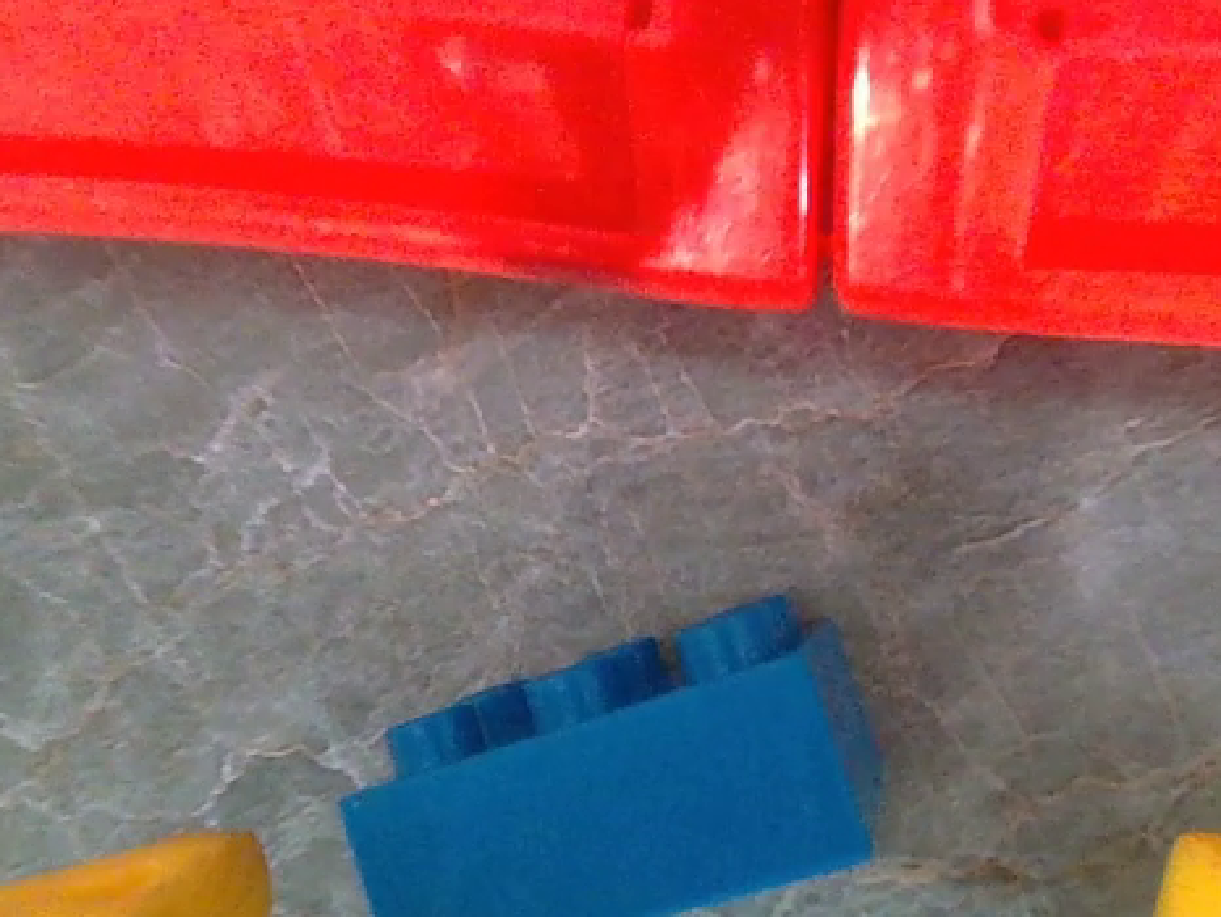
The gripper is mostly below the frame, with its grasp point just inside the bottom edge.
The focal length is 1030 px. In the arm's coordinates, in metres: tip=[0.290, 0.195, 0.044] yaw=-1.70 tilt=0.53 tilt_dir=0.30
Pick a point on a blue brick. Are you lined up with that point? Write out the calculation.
Blue brick: pixel (611, 797)
Where the gripper would land: (717, 884)
Gap right in the image ≈ -0.009 m
Gap up in the image ≈ 0.008 m
Image right, in the arm's axes = (cos(yaw), sin(yaw)) = (cos(-1.70), sin(-1.70)) = (-0.129, -0.992)
Image up, in the arm's axes = (-sin(yaw), cos(yaw)) = (0.992, -0.129)
Move = gap right × image right + gap up × image up = -0.009 × (-0.129, -0.992) + 0.008 × (0.992, -0.129) = (0.009, 0.008) m
Target = tip + move = (0.290, 0.195) + (0.009, 0.008) = (0.299, 0.203) m
Length of the move = √(0.009² + 0.008²) = 0.012 m
Lined up (within 0.02 m)? 0.012 < 0.02, so yes
